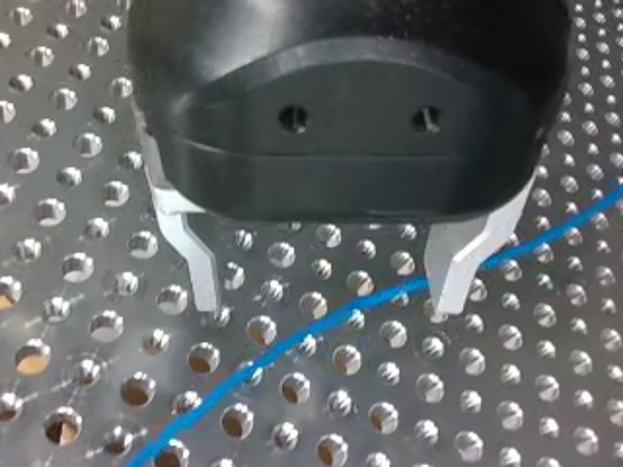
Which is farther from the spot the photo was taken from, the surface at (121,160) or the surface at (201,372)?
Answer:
surface at (121,160)
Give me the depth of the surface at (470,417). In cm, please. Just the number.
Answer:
18.6
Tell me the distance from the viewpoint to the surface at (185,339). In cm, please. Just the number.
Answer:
16.8
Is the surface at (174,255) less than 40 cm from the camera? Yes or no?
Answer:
yes
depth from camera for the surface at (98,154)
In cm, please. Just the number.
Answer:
18.9
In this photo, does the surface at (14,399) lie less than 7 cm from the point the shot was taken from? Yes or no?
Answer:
no
